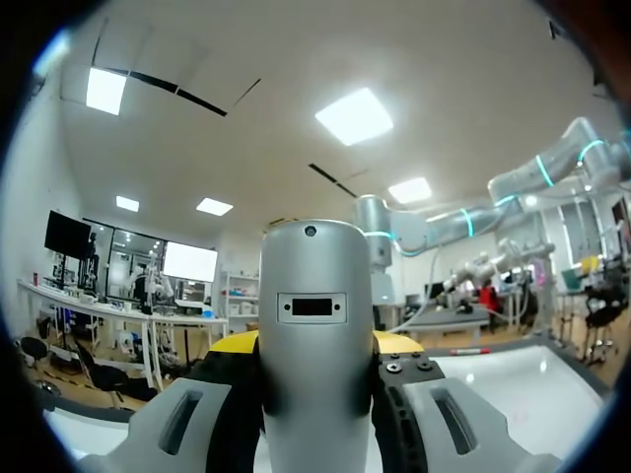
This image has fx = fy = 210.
**Question:** Along the viewing direction, how far away is the surface at x=422, y=187 (meters)?
**Answer:** roughly 3.03 m

**Question:** Say the depth of the surface at x=224, y=92. Give it in meters.
**Answer:** roughly 1.39 m

**Question:** The surface at x=215, y=167 is how far from the camera (meters)?
**Answer:** roughly 2.48 m

**Question:** Estimate the distance between the camera and the surface at x=283, y=304. Give it in meters.
**Answer:** roughly 0.07 m

**Question:** How far is it from the surface at x=422, y=187 over to the surface at x=289, y=78 (meters)?
**Answer:** roughly 2.60 m

**Question:** What distance separates the surface at x=172, y=309 from the surface at x=213, y=221 (meters)?
**Answer:** roughly 3.05 m

**Question:** Depth-wise, the surface at x=172, y=309 or the surface at x=213, y=221: which comes first?
**Answer:** the surface at x=172, y=309

**Question:** What's the straight distance from the surface at x=215, y=167 over to the surface at x=283, y=304 (meters)?
**Answer:** roughly 3.01 m

